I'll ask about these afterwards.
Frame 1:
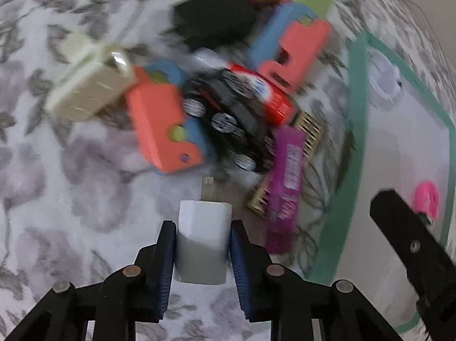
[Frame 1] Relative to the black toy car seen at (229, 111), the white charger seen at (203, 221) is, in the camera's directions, 1.4 cm left, 5.6 cm down and 1.3 cm back.
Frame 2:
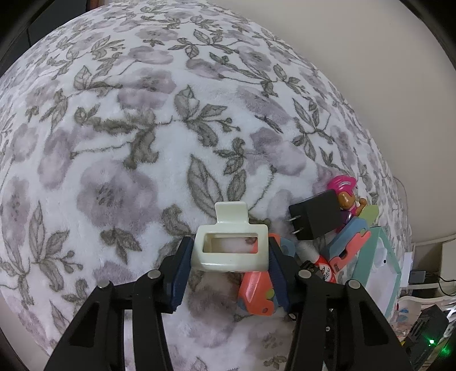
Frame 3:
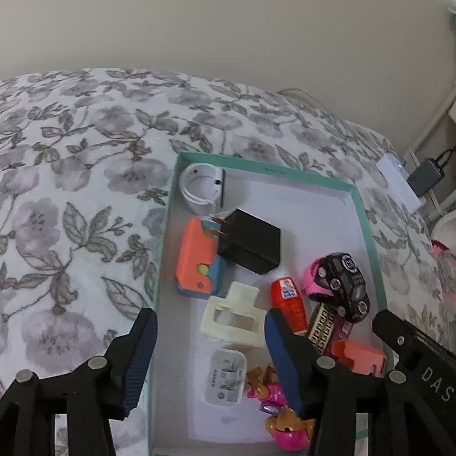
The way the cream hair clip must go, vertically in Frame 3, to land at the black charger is up.
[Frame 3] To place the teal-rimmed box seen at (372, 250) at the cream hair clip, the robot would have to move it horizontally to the left in the image.
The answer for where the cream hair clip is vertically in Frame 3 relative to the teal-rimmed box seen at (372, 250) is down.
